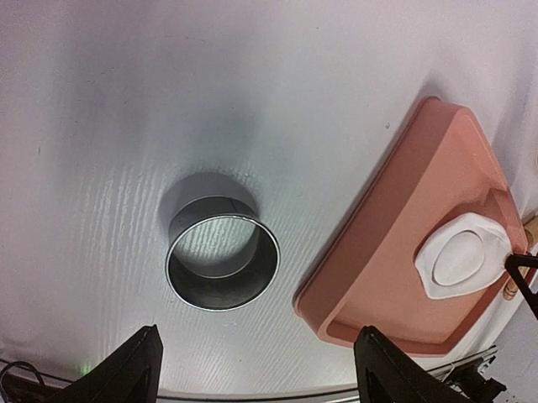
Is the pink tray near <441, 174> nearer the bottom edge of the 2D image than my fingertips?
no

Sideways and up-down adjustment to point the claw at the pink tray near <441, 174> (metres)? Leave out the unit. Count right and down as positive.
0.160, -0.010

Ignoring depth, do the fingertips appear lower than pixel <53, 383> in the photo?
no

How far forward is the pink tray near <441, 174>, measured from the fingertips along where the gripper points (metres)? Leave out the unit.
0.147

